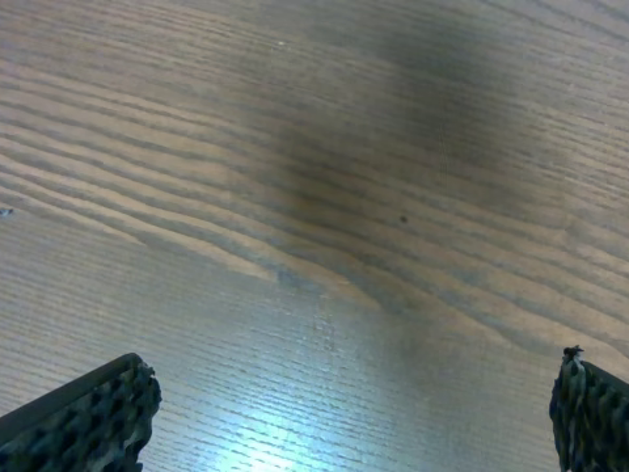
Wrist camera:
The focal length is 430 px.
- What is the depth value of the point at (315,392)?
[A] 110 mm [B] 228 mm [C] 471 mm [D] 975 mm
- [B] 228 mm
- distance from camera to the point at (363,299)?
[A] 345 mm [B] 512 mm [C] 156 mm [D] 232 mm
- [D] 232 mm
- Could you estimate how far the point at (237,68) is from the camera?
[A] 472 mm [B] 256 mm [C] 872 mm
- [B] 256 mm
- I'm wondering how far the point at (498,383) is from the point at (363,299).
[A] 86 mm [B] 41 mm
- [A] 86 mm
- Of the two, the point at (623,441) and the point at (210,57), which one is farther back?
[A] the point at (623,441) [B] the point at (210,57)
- [B] the point at (210,57)
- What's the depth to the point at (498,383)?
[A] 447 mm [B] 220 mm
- [B] 220 mm
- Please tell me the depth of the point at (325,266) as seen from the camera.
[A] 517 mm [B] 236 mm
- [B] 236 mm
